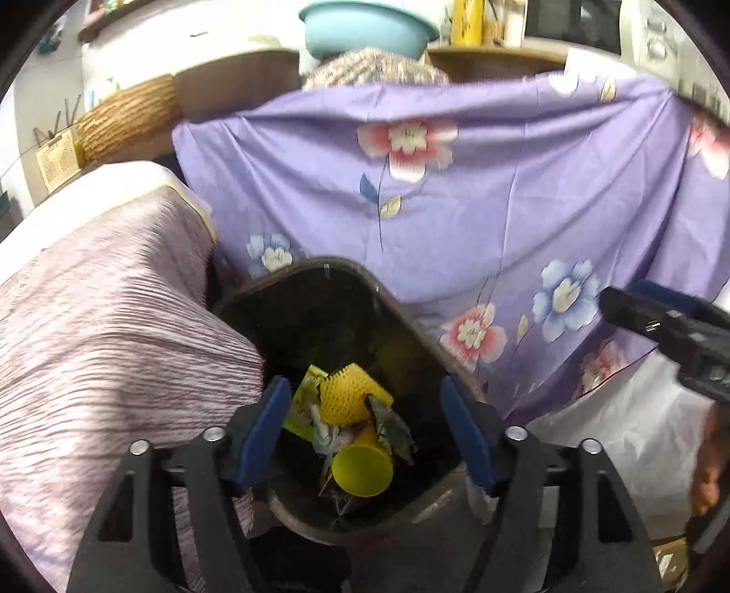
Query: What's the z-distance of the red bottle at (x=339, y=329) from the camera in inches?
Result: There isn't a red bottle in this view.
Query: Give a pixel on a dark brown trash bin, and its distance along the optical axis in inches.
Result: (x=392, y=310), 12.0 in
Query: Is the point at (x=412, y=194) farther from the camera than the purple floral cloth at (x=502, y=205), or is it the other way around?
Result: the point at (x=412, y=194)
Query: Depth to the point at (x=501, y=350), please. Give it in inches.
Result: 18.8 in
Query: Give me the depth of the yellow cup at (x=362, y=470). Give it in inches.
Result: 11.1 in
